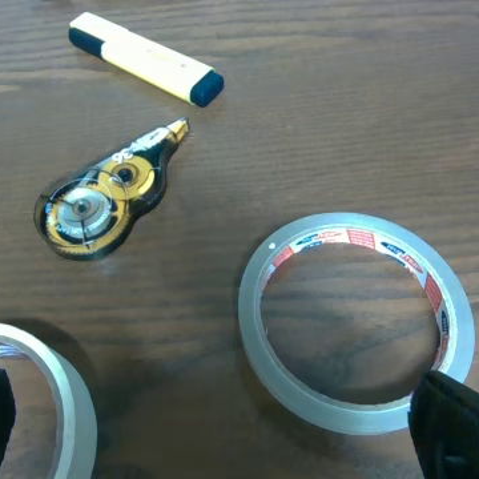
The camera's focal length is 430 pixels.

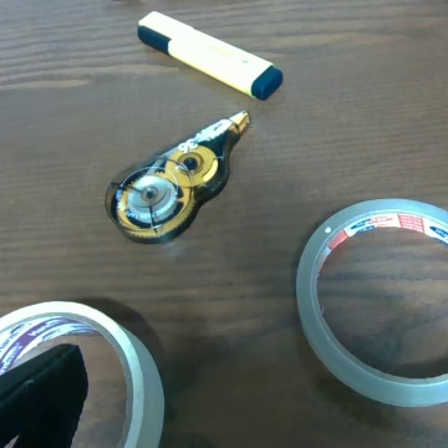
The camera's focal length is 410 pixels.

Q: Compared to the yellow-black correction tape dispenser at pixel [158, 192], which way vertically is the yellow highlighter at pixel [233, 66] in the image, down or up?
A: up
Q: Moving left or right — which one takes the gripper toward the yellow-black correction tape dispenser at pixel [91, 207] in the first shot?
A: left
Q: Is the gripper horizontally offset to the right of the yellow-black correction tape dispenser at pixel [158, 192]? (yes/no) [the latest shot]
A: yes
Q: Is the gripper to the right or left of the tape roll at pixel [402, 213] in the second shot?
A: left
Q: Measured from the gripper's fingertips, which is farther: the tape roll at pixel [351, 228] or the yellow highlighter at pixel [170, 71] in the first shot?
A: yellow highlighter
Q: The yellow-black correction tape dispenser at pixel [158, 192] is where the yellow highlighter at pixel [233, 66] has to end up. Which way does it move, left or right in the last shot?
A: left
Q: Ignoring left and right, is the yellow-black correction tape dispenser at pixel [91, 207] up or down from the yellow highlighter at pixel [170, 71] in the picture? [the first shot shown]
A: down
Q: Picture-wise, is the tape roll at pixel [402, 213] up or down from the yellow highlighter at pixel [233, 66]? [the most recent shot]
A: down
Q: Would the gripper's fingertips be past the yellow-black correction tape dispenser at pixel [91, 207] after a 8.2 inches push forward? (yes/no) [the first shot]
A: yes
